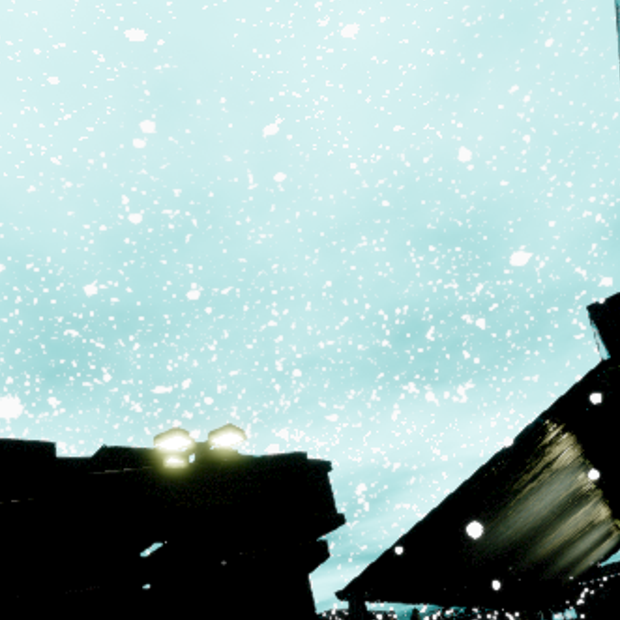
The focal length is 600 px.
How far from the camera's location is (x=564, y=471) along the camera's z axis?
43.9ft

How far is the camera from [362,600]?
435 inches

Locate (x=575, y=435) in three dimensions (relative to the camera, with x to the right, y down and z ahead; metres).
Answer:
(5.59, 2.68, 12.04)

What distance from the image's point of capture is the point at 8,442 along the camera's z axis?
1.38 metres

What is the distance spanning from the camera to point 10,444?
1.38 metres

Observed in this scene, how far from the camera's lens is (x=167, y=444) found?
1405 cm

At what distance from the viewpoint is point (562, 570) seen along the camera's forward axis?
76.1ft

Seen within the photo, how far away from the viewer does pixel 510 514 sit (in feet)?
43.6

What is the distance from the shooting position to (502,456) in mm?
10704

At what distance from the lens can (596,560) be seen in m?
26.9
